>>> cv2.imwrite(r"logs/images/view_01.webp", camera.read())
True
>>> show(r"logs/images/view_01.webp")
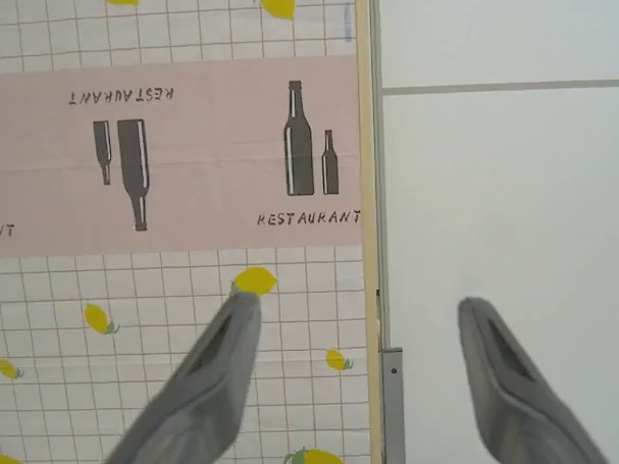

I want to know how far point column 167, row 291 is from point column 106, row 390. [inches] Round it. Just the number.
9
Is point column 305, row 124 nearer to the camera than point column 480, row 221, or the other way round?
point column 305, row 124
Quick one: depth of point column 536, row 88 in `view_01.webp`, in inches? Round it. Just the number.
39
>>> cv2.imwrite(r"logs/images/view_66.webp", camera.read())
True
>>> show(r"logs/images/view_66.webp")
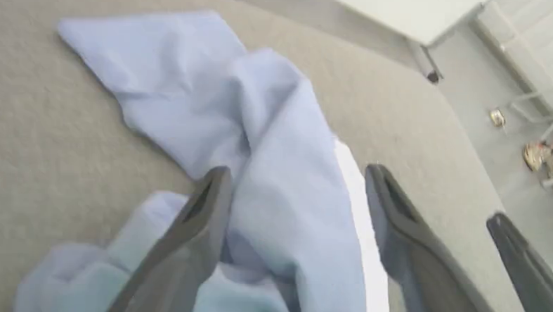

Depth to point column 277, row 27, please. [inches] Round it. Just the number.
15
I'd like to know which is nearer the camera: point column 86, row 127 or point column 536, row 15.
point column 86, row 127
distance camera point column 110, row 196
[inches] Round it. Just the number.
7
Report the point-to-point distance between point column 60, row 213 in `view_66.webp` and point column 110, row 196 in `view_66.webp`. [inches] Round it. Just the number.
1
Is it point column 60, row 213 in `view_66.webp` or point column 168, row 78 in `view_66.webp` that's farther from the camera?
point column 168, row 78 in `view_66.webp`
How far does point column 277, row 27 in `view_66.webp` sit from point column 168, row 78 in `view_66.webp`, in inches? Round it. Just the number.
7
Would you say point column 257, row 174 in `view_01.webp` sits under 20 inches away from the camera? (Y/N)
N
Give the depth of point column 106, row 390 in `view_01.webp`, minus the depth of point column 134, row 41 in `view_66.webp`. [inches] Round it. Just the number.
27
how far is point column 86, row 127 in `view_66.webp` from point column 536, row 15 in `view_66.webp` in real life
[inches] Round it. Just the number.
122
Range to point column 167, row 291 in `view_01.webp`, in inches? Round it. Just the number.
35
